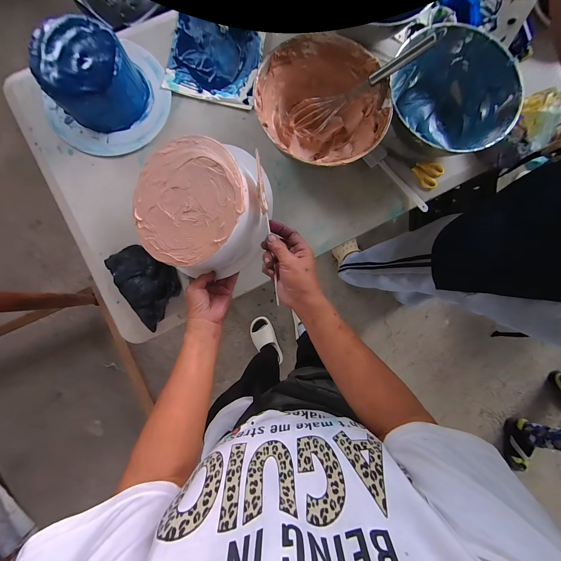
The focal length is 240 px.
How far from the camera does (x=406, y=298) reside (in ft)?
3.685

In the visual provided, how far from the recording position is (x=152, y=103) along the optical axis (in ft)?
1.612

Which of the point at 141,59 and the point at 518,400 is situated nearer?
the point at 141,59

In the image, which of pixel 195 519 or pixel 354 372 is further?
pixel 354 372

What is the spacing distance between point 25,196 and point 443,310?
7.741 ft

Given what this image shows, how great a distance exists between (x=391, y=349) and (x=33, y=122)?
1472mm

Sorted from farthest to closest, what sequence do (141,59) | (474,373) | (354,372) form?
(474,373), (141,59), (354,372)

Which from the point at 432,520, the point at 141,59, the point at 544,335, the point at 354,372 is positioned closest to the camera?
the point at 432,520

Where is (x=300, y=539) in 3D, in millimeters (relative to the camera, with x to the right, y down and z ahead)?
(14, 181, 167)

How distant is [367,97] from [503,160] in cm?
34.1

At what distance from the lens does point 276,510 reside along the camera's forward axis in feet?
0.613

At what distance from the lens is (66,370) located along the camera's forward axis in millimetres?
1243

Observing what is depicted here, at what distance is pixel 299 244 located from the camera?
0.356 metres

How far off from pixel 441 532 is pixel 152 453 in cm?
29.7

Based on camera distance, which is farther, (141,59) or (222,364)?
(222,364)

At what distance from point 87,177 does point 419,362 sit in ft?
4.718

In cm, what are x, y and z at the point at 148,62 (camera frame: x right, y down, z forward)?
(-27.2, -45.0, 49.3)

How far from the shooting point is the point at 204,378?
1.158 ft

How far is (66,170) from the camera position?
0.473m

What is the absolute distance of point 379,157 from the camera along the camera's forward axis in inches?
20.24

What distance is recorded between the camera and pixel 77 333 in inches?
49.29

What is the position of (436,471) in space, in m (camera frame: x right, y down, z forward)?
(0.148, 0.181, 0.227)

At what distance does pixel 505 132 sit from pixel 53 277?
167.6 centimetres
